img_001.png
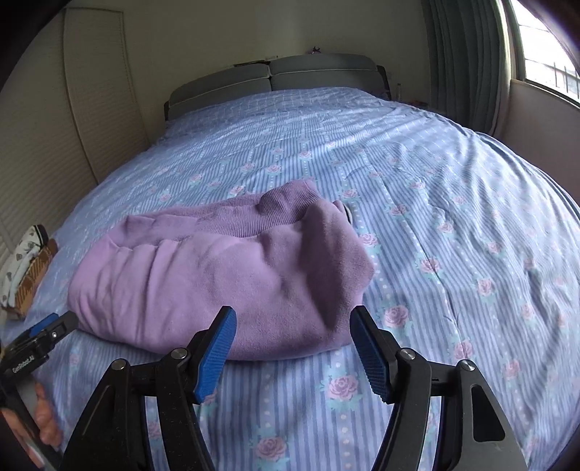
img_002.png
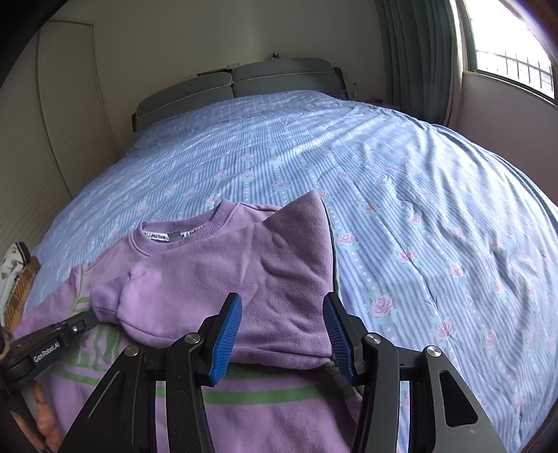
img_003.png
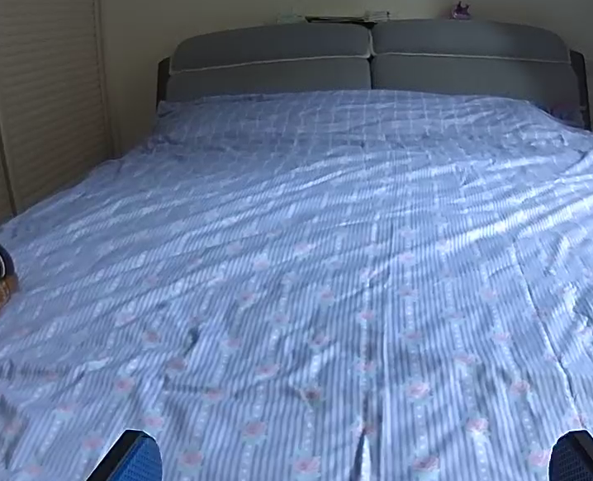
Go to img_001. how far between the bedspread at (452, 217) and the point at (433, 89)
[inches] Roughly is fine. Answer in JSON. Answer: {"value_in": 87}
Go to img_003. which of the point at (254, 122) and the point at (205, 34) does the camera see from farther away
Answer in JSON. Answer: {"value": "point at (205, 34)"}
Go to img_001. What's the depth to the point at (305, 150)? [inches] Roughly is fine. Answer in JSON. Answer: {"value_in": 16}
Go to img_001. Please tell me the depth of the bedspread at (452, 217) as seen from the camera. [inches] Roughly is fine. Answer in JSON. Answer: {"value_in": 9}
